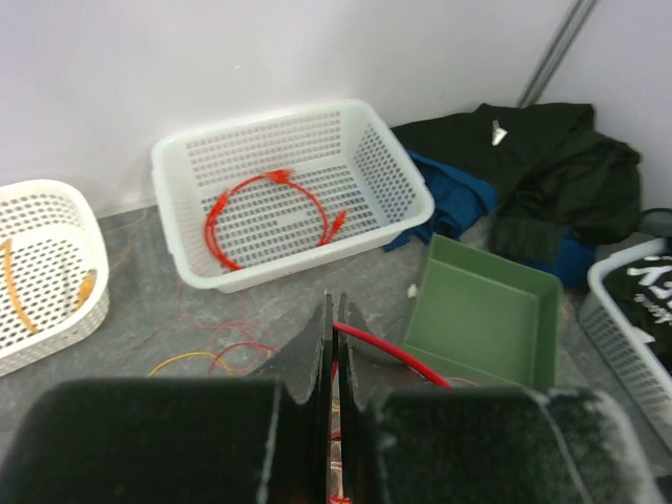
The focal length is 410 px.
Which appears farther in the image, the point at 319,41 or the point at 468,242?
the point at 468,242

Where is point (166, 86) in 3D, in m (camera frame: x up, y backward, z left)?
(0.220, -0.539, 0.232)

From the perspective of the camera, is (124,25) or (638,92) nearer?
(124,25)

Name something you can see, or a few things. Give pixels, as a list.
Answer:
- red cable [395,349]

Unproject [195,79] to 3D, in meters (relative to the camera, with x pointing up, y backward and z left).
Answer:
(0.233, -0.547, 0.195)

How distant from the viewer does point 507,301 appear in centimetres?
63.1

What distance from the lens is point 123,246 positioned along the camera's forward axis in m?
0.61

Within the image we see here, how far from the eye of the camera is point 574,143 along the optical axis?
0.68 metres

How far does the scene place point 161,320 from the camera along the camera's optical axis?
0.56 metres

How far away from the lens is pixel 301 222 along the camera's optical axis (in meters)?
0.66

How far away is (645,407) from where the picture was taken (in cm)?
54.8

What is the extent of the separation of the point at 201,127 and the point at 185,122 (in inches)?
0.95

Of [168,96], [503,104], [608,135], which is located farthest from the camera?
[503,104]

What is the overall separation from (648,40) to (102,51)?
0.77 meters

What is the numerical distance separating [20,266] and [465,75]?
0.78 metres

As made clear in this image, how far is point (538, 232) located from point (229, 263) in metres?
0.47

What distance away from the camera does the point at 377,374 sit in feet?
0.26

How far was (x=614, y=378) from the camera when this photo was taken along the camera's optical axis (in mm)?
585
